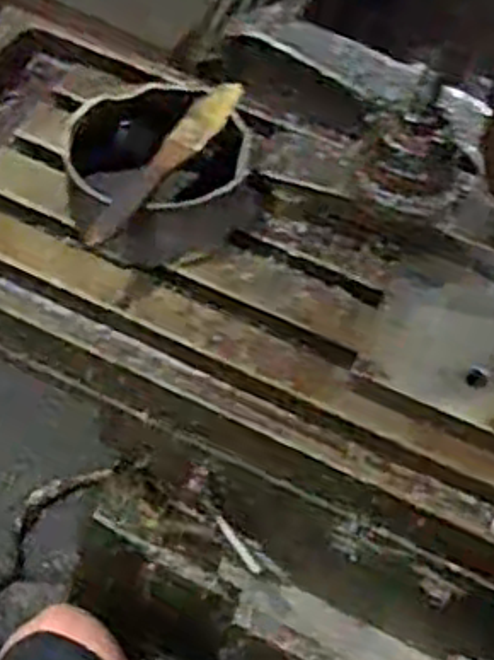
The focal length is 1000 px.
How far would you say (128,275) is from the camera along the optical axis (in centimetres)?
60.0

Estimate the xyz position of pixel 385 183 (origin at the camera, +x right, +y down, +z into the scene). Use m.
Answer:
(0.080, -0.086, 0.591)

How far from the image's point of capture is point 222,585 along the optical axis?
2.278 ft

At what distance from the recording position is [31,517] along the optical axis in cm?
140.6

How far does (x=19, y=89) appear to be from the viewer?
2.303ft

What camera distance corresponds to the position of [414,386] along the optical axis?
56.4 centimetres

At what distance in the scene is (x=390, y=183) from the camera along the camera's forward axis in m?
0.590

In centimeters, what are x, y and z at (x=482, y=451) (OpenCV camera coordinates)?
(12.9, 6.6, 56.7)

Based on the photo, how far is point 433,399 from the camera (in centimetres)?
56.6

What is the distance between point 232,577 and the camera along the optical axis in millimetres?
691

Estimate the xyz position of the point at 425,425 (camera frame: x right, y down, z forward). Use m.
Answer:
(0.099, 0.053, 0.575)

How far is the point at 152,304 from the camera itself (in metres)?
0.590
